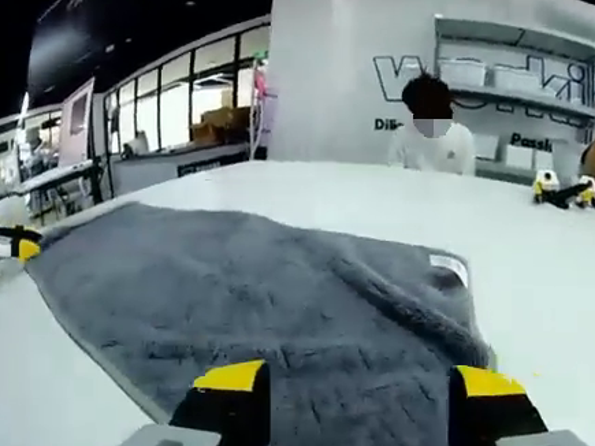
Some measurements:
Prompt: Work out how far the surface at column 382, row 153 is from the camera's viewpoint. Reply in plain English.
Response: Approximately 2.64 m.

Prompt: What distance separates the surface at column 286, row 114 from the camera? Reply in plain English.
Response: It's roughly 2.83 m from the lens.

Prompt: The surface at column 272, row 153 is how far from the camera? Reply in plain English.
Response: That's 3.01 m.

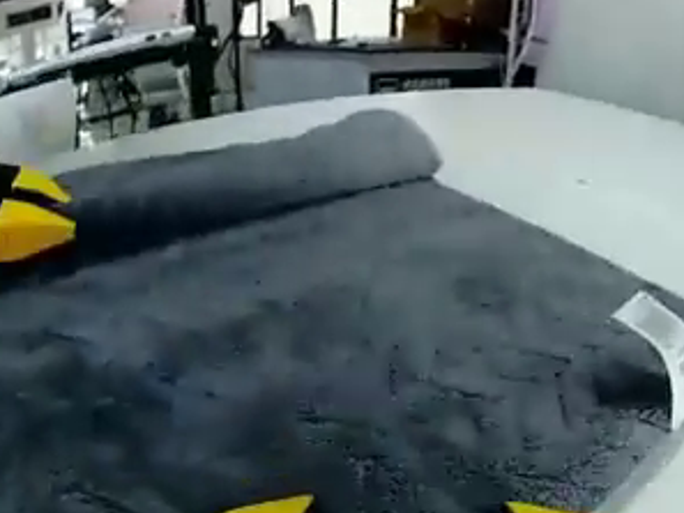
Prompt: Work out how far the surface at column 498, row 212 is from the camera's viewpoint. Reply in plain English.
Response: Approximately 0.30 m.

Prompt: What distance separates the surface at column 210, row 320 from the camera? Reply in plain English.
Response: It's roughly 0.20 m from the lens.

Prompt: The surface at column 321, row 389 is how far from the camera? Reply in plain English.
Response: That's 0.16 m.

